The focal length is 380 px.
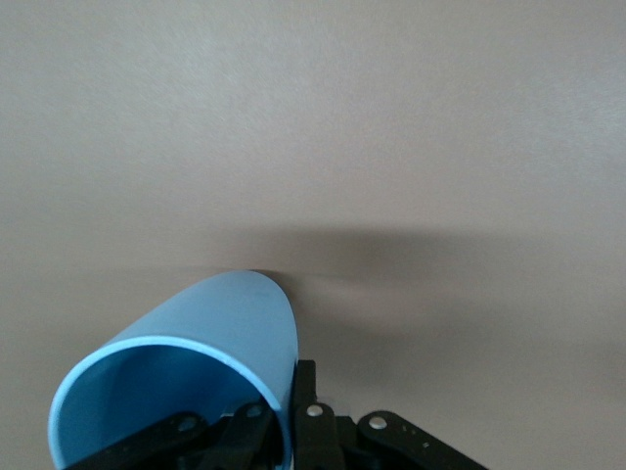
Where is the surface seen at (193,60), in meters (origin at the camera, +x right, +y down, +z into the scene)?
(-0.066, -0.097, 0.204)

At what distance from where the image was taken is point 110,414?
0.144 metres

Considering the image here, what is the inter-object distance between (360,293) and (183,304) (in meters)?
0.121

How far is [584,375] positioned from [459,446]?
0.315 feet

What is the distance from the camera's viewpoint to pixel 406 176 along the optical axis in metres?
0.220

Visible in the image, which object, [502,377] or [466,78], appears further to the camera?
[502,377]

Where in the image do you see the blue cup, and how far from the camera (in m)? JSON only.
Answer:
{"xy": [195, 362], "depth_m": 0.191}

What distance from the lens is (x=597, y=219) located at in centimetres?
22.8

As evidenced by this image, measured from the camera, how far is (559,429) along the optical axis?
0.259 meters

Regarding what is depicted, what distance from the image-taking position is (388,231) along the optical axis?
0.227 meters

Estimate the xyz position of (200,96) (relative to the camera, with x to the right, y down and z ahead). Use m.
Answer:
(-0.064, -0.078, 0.208)

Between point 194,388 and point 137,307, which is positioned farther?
point 137,307

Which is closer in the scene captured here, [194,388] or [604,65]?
[194,388]

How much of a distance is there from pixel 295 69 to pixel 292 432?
0.579ft

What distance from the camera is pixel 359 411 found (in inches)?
9.90

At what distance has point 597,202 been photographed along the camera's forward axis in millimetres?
226

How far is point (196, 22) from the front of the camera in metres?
0.200

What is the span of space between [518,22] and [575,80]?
4.6 centimetres
